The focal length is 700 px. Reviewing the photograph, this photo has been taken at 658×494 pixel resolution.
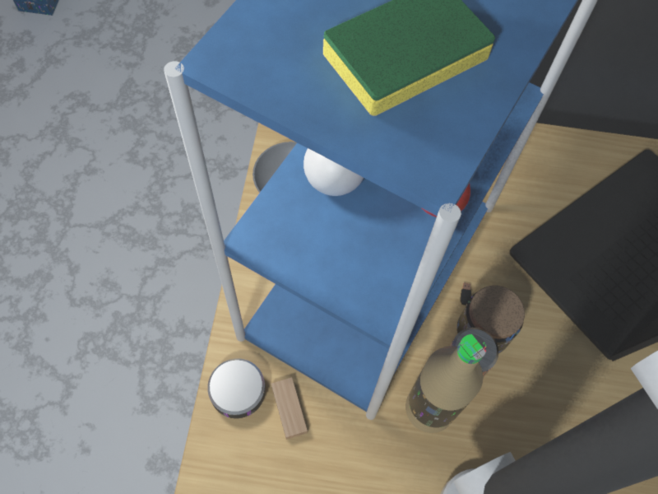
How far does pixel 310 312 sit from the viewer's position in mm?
1113

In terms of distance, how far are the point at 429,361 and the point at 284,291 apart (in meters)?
0.32

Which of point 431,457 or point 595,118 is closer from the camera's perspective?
point 431,457

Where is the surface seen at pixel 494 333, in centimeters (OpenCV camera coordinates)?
(24.2, 12.7, 102.0)

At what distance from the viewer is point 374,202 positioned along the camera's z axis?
846mm

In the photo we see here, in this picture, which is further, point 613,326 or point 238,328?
point 613,326

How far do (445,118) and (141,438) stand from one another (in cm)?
143.0

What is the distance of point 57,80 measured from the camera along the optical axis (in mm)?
2182

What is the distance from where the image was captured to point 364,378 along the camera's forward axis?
1.07m

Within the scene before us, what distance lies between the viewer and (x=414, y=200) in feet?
1.63

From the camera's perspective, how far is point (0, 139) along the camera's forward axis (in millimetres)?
2080

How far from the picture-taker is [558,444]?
66.0 cm

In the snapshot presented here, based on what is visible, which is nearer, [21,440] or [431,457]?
[431,457]

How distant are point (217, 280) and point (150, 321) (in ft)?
0.68

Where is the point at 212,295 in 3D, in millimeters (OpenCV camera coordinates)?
(-314, 132, 1884)

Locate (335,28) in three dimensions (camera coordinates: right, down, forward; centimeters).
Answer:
(0.5, -16.4, 52.3)

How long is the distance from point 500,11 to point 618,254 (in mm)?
730

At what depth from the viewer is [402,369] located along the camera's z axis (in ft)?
3.58

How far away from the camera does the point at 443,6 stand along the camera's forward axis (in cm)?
53.7

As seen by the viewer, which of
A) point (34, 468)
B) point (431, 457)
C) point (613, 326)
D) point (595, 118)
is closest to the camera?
point (431, 457)

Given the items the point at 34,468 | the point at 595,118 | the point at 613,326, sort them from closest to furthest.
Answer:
the point at 613,326 < the point at 595,118 < the point at 34,468

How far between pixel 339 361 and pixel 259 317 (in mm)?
145

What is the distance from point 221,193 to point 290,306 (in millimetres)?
975
